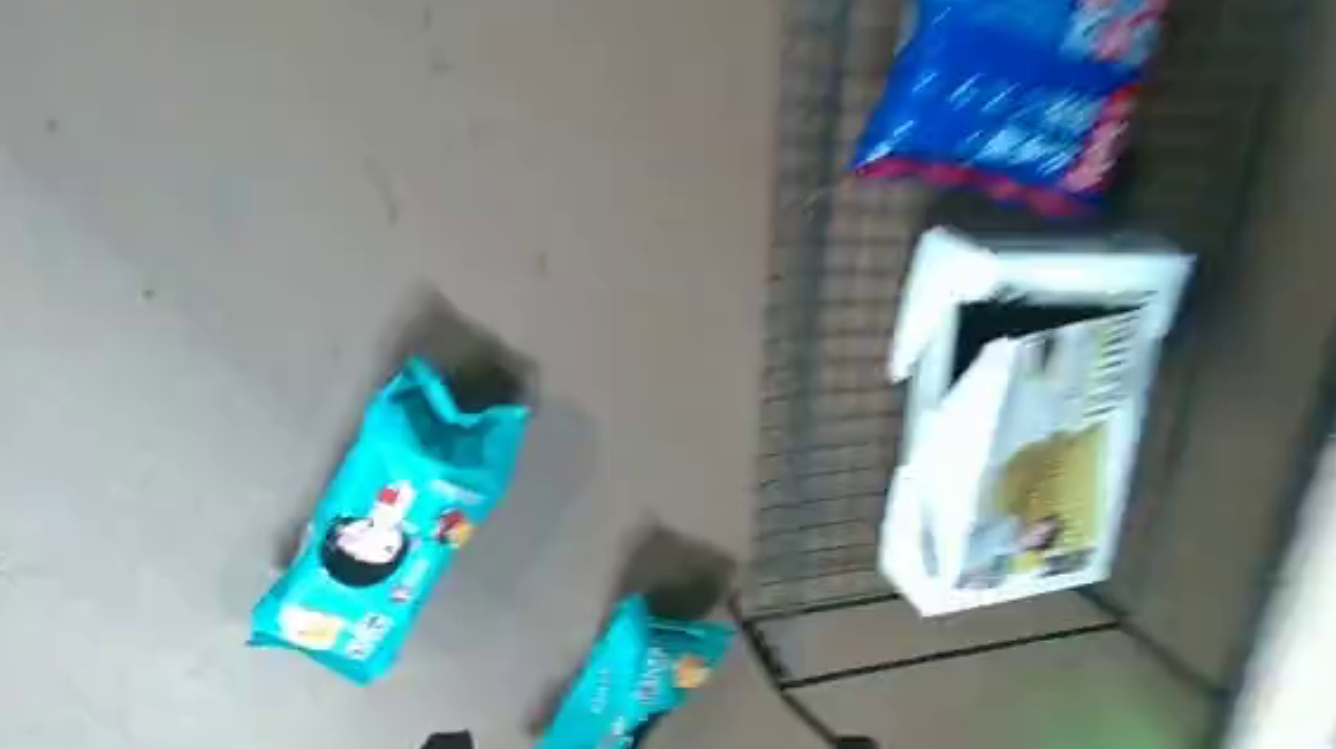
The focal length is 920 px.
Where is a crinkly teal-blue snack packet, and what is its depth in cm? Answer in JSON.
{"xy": [429, 466], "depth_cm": 31.9}
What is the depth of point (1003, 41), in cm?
29.9
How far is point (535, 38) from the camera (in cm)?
30.7
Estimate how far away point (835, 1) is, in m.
0.33
